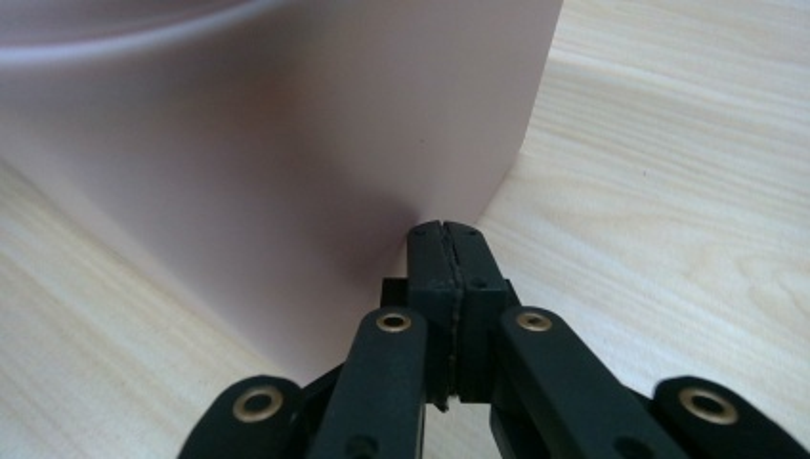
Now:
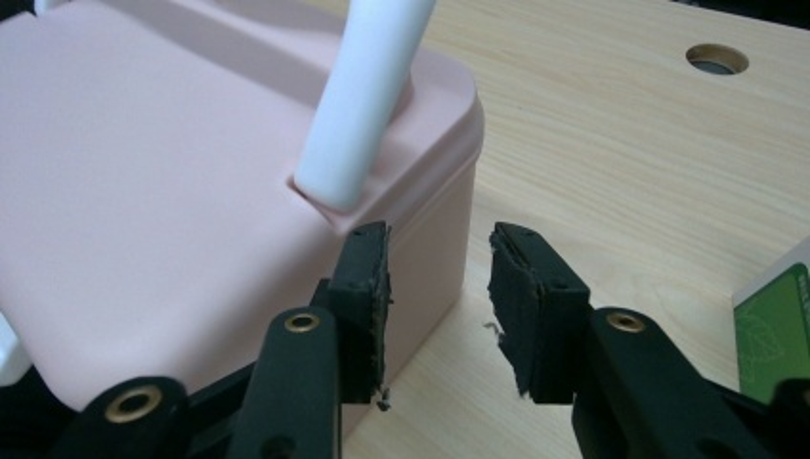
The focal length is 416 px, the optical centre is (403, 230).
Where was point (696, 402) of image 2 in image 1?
on the gripper
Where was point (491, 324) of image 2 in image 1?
hidden
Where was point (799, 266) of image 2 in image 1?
out of view
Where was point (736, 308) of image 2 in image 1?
out of view
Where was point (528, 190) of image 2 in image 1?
[548, 142]
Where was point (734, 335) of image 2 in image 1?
out of view
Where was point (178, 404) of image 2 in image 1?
on the gripper
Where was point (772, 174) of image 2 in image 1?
out of view
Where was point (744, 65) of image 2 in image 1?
out of view
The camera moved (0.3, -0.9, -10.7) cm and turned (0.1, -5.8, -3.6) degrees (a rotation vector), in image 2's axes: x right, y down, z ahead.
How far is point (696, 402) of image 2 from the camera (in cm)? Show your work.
Same point in image 1: it moves with the camera, so can't triangulate
Depth ≈ 5.3 cm
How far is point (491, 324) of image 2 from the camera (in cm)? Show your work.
Same point in image 1: hidden, so can't triangulate
Depth ≈ 24.6 cm
